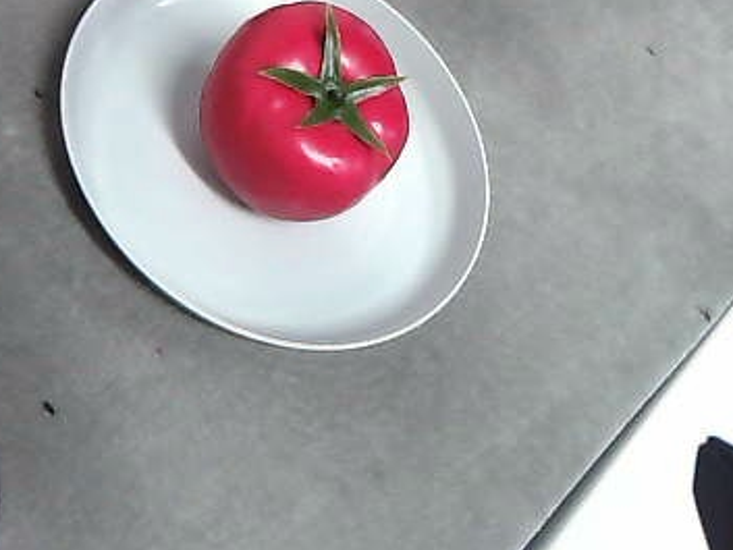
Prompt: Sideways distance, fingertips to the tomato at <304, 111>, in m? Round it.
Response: left by 0.02

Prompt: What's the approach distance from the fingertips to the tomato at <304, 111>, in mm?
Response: 231

